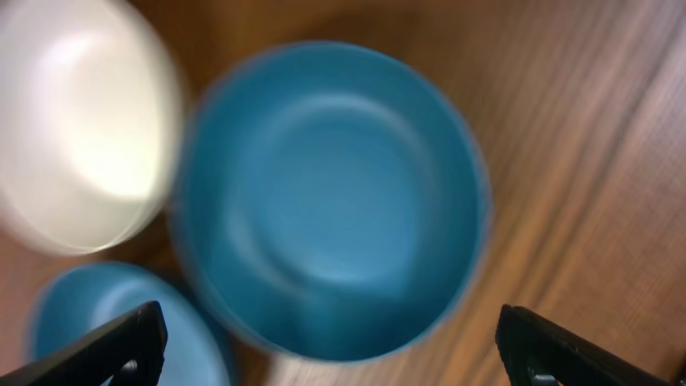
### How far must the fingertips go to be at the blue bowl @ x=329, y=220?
16.5 cm

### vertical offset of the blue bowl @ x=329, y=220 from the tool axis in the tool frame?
down 5.6 cm

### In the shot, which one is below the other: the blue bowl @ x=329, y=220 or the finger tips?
the finger tips

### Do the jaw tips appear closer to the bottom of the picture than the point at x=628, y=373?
no

